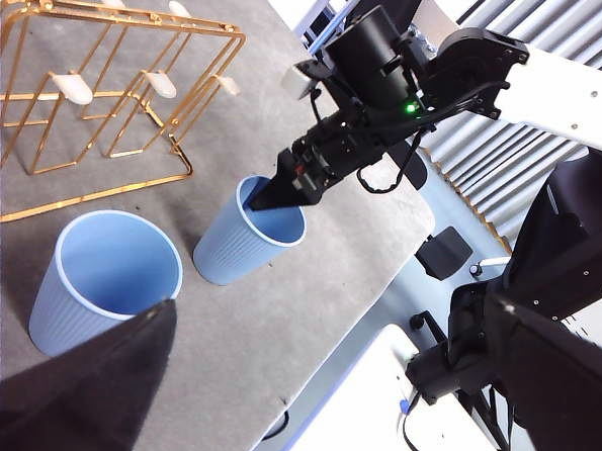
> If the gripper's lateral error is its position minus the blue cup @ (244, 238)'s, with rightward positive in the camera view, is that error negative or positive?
positive
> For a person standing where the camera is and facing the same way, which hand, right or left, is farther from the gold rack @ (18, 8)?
right
